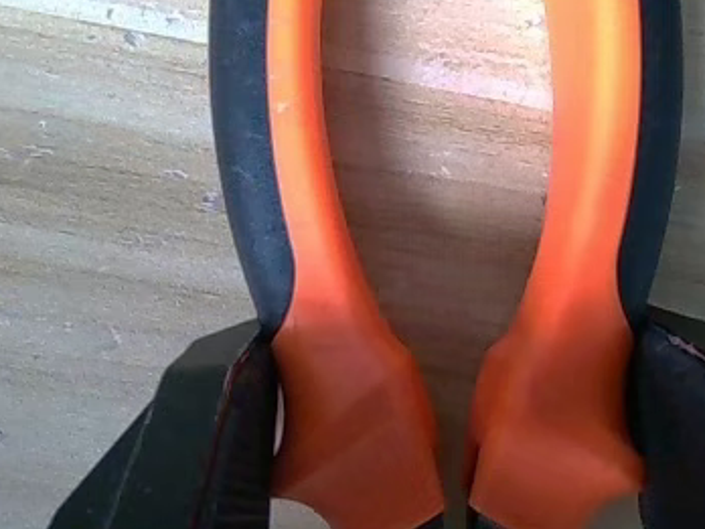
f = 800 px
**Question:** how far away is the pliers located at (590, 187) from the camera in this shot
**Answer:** approximately 86 mm

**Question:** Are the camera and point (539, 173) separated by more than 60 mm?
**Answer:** yes

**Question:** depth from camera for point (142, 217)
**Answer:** approximately 109 mm

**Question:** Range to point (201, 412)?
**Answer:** approximately 73 mm

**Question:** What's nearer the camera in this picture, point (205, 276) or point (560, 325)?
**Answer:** point (560, 325)

